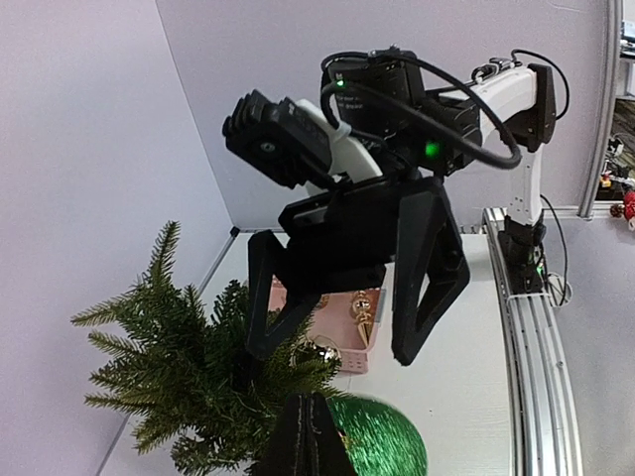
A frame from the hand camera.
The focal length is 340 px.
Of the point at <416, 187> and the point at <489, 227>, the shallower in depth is the point at <416, 187>.
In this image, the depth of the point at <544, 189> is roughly 29 inches.
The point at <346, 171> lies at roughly 8 inches from the camera.
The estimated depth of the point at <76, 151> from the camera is 20 inches.
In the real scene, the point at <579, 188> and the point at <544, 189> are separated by 4 inches, point to point.
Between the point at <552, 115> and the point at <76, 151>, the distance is 31 inches.
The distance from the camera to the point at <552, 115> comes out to 15 inches.
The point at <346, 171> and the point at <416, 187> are 2 inches apart.
